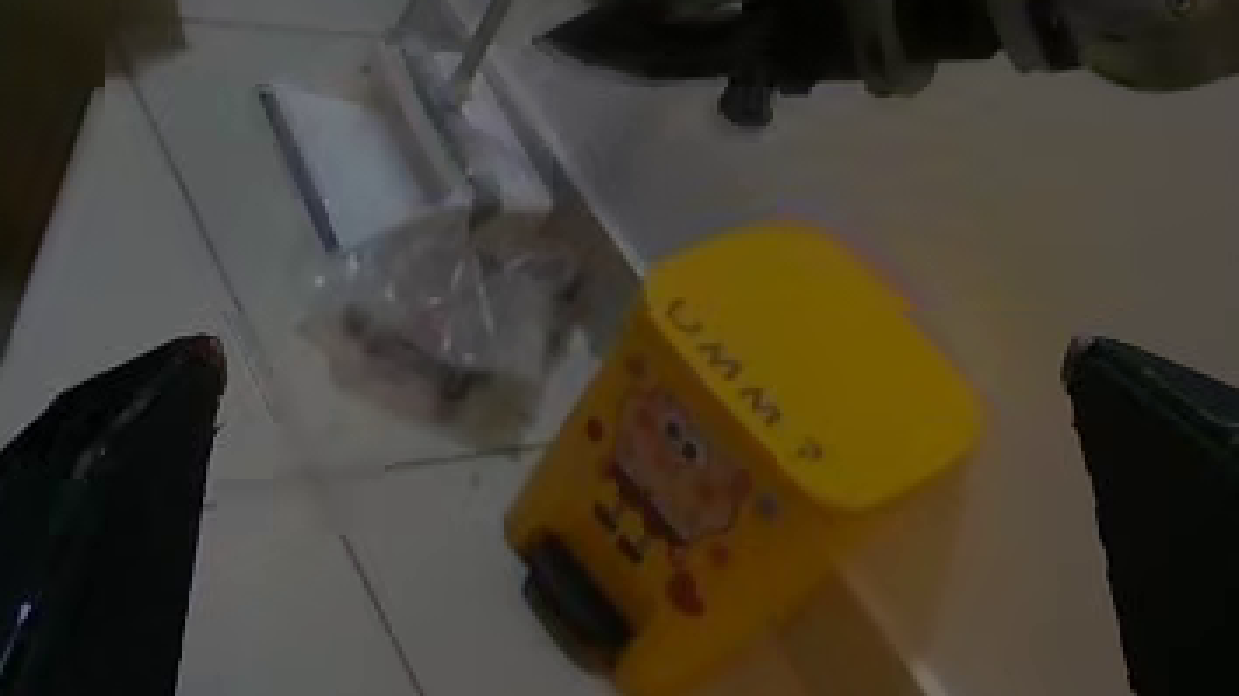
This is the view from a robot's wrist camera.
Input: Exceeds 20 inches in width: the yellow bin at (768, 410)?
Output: nope
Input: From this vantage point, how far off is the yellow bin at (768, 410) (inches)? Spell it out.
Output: thirty-five inches
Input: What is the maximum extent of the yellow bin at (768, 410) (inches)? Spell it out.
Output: twelve inches
